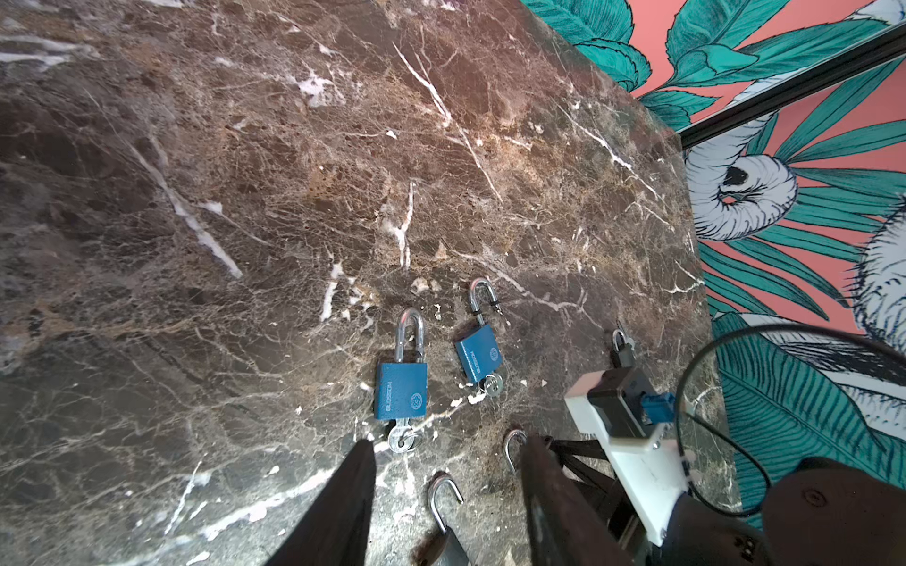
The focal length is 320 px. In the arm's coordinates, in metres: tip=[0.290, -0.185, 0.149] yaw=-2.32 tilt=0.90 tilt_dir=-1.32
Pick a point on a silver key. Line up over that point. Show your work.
Silver key: at (405, 439)
Where the gripper would land: (320, 406)
Gap right in the picture ≈ 0.057 m
Gap up in the picture ≈ -0.023 m
Picture right, in the arm's axes = (cos(yaw), sin(yaw)) = (cos(-2.32), sin(-2.32)) = (-0.681, -0.732)
Picture up, in the arm's axes = (-sin(yaw), cos(yaw)) = (0.732, -0.681)
Move = gap right × picture right + gap up × picture up = 0.057 × (-0.681, -0.732) + (-0.023) × (0.732, -0.681) = (-0.056, -0.026) m
Goal = tip + move = (0.290, -0.185) + (-0.056, -0.026) = (0.234, -0.211) m
Length of the move = √((-0.056)² + (-0.026)²) = 0.062 m
Lined up already (within 0.02 m)? 0.062 ≥ 0.02, so no
